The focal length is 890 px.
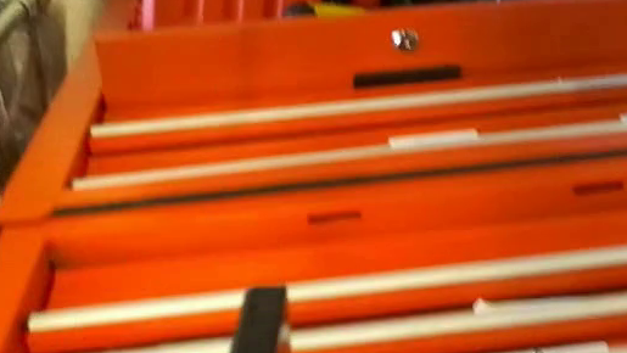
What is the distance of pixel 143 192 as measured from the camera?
65.0 cm

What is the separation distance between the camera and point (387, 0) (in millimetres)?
1234

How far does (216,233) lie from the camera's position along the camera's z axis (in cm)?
60.0

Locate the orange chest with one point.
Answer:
(447, 237)

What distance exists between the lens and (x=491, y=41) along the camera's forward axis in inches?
32.89

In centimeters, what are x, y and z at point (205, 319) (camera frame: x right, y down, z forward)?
(-6.2, 8.3, 51.6)

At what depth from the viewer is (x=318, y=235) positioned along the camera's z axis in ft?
1.986

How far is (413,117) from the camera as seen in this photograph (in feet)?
2.532

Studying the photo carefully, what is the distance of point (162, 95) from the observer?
84.6 centimetres

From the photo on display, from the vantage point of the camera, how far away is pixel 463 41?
0.836 meters
